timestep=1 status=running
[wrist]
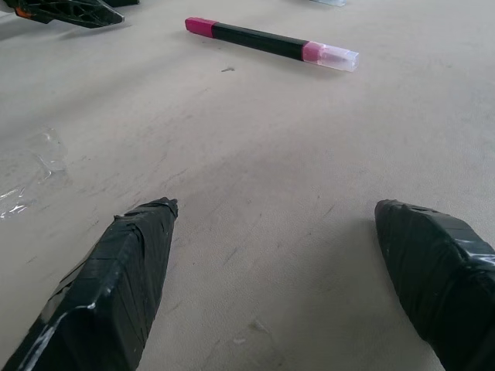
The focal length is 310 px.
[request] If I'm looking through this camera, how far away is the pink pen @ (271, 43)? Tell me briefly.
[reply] The camera is 7.4 in from the pink pen @ (271, 43).
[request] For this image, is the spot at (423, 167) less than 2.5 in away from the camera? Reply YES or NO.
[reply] NO
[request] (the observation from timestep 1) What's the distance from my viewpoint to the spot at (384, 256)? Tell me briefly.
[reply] About 3.6 in from the camera.
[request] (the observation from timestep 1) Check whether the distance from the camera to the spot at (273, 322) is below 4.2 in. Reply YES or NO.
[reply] YES
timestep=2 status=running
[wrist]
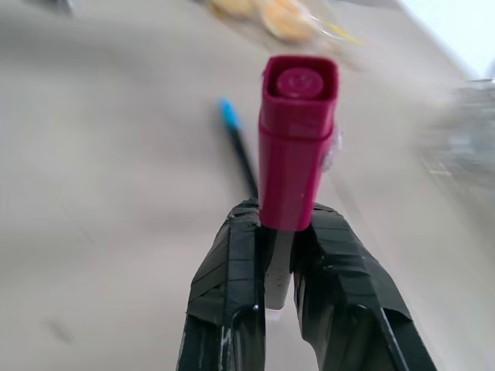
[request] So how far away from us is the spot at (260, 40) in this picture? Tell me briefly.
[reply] Depth: 14.3 in.
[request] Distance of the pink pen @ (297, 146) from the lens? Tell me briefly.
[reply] It's about 2.3 in away.
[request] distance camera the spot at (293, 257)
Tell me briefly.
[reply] Its depth is about 3.0 in.
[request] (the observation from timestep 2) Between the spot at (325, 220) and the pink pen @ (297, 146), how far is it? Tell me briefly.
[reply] Straight line: 1.0 in.
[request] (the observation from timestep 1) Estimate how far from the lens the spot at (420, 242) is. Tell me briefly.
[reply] About 2.9 in from the camera.
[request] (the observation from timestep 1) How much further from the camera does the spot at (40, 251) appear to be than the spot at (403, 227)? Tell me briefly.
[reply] Something like 1.2 in.
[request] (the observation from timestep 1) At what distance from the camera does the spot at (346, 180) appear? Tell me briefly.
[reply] Somewhere near 4.6 in.
